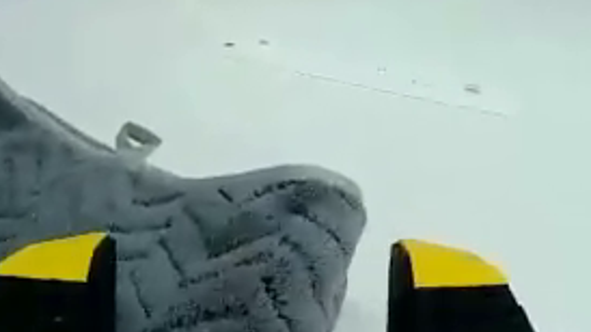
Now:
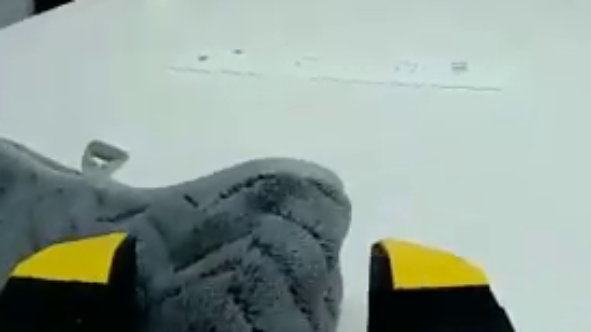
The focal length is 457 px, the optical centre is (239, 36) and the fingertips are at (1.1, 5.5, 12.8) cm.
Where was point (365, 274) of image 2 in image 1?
[383, 275]
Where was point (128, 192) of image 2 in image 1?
[162, 178]
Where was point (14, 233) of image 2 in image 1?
[54, 208]
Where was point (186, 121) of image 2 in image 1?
[213, 108]
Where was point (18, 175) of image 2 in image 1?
[53, 149]
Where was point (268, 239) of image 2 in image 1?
[296, 238]
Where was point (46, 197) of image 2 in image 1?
[84, 174]
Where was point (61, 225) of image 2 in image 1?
[100, 204]
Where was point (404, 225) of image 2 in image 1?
[411, 236]
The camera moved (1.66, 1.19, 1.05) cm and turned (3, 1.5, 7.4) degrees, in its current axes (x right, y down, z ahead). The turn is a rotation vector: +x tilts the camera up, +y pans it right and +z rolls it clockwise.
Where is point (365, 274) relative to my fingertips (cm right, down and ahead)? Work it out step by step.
Same point in image 1: (383, 275)
Lens distortion: too large to triangulate
Estimated depth ~ 15.5 cm
Right of the camera ~ 4.9 cm
Down from the camera ~ 9.3 cm
Offset = (right, down, depth) - fingertips = (4.9, 9.3, 15.5) - (1.1, 5.5, 12.8) = (3.8, 3.8, 2.7) cm
Between the fingers? no
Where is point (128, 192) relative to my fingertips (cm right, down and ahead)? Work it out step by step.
Same point in image 1: (162, 178)
Lens distortion: too large to triangulate
Estimated depth ~ 15.6 cm
Right of the camera ~ -4.0 cm
Down from the camera ~ 5.7 cm
Offset = (right, down, depth) - fingertips = (-4.0, 5.7, 15.6) - (1.1, 5.5, 12.8) = (-5.1, 0.2, 2.8) cm
Between the fingers? no
